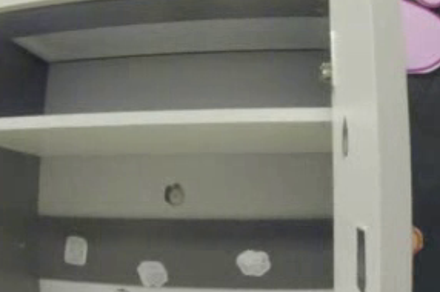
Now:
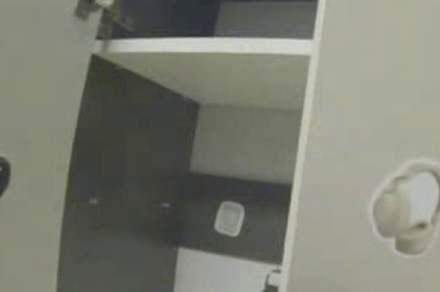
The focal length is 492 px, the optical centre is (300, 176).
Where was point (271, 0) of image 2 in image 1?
[87, 60]
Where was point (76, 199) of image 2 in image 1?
out of view
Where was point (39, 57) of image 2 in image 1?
out of view
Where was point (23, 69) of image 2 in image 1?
out of view
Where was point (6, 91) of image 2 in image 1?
out of view
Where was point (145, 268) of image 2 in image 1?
out of view
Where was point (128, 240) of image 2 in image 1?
out of view
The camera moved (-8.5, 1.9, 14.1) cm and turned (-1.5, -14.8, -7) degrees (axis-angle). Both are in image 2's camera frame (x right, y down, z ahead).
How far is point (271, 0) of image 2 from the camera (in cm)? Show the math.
Same point in image 1: (87, 60)
Lens distortion: too large to triangulate
Estimated depth ≈ 69.2 cm
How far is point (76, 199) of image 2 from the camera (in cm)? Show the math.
Same point in image 1: out of view, so can't triangulate
Estimated depth ≈ 44.8 cm
